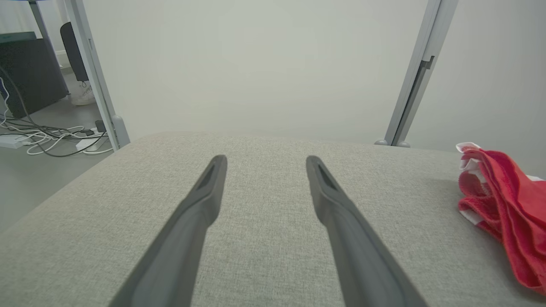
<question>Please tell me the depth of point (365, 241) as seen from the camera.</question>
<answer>Point (365, 241) sits about 6.3cm away.</answer>
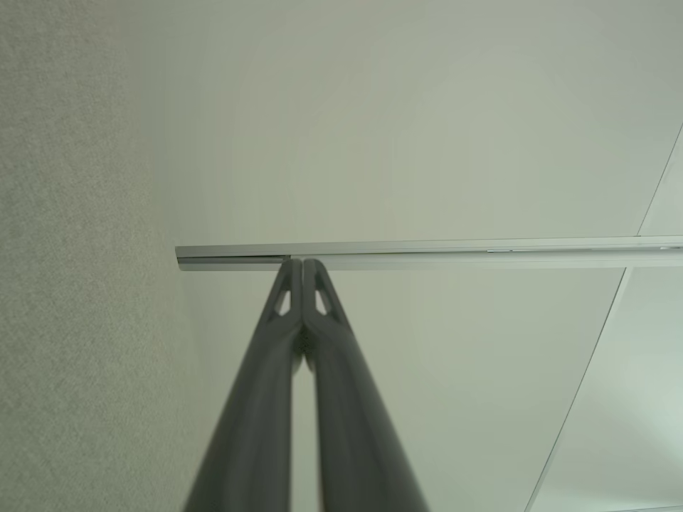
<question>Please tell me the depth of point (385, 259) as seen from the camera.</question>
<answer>Point (385, 259) sits about 77.0cm away.</answer>
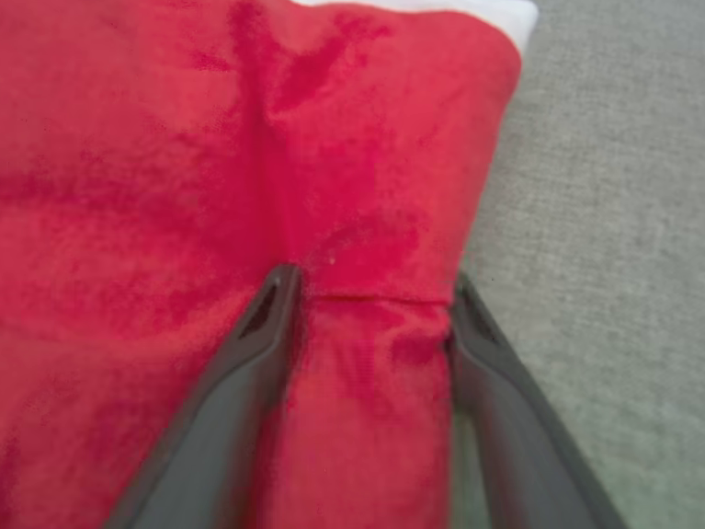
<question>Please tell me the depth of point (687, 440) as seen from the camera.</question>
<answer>Point (687, 440) sits about 7.8cm away.</answer>
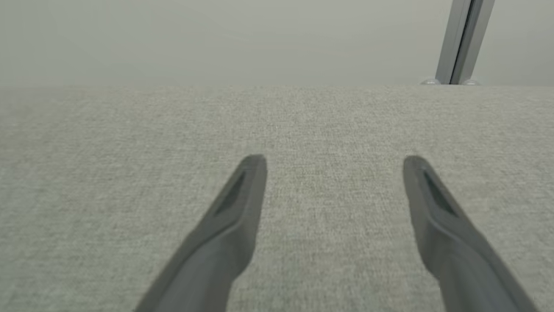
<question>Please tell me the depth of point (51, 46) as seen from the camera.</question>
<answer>Point (51, 46) sits about 59.0cm away.</answer>
